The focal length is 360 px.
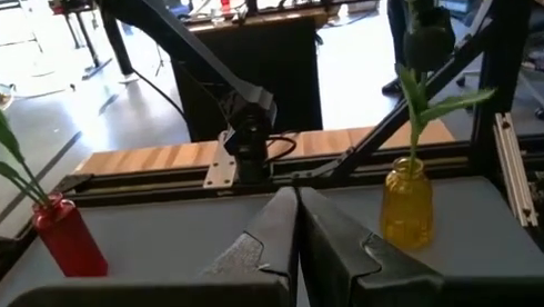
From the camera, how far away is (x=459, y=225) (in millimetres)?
486

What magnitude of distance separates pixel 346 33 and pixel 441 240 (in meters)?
4.015

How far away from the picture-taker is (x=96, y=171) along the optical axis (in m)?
0.716

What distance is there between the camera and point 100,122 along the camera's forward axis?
307.8cm

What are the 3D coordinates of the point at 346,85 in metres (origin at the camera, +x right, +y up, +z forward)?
(0.604, 0.555, 2.914)

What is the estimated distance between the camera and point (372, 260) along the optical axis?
64 mm

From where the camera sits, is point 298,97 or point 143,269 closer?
point 143,269

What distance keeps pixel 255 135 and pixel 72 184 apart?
38.1 centimetres

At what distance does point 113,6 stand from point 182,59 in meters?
0.113

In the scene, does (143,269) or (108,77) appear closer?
(143,269)

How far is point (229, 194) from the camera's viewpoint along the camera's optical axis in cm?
60.4

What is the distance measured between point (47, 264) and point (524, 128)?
94.55 inches

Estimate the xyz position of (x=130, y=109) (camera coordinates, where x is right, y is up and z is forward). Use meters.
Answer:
(-1.296, 0.402, 3.235)

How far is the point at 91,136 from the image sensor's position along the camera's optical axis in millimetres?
2865

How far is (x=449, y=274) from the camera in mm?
426

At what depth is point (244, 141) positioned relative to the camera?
0.562 m

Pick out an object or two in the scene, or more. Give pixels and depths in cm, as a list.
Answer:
- yellow vase [406,201]: 43.8 cm

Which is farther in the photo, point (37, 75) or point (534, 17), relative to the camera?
point (37, 75)
